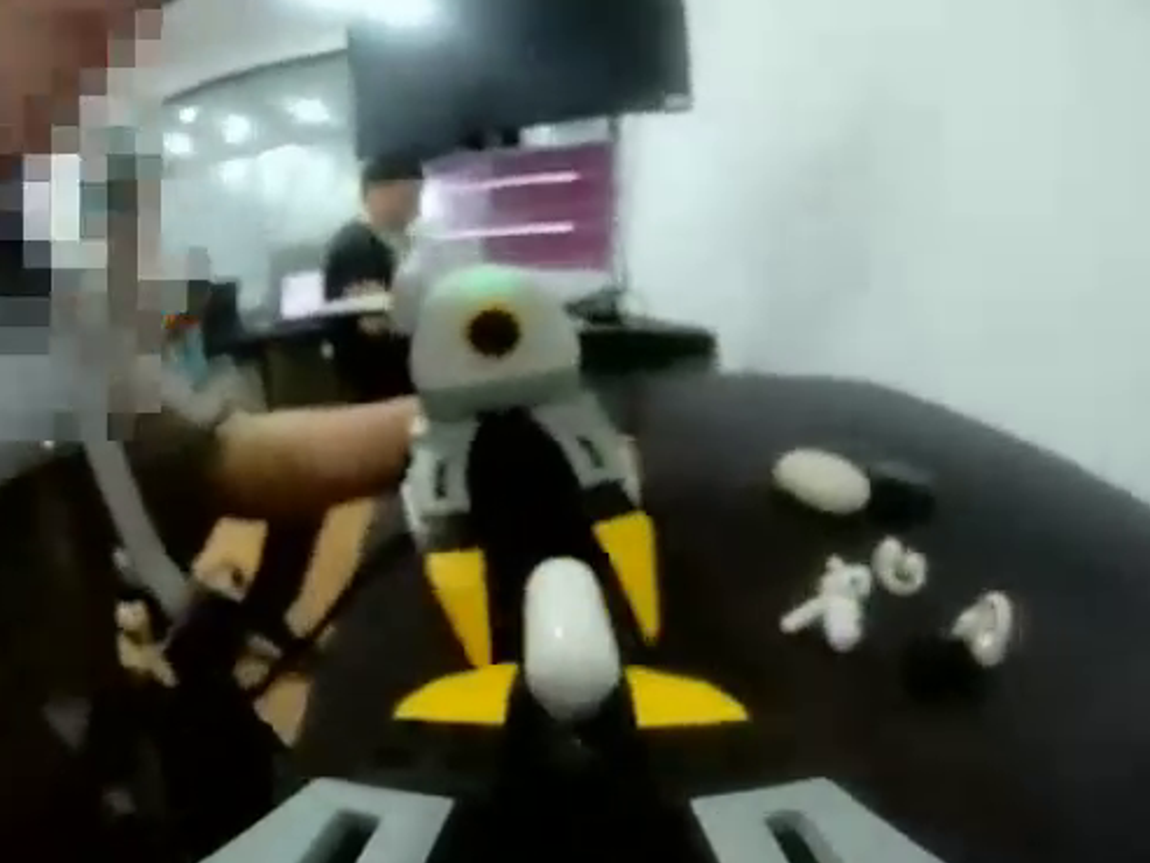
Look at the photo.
Q: Looking at the white charging case at 572,642, how wide is it?
A: Something like 22 mm.
Q: The small black case at 901,495 and the dark monitor: which of them is farther from the lens?
A: That's the dark monitor.
Q: please estimate depth for the white charging case at 572,642
A: The white charging case at 572,642 sits about 110 mm away.
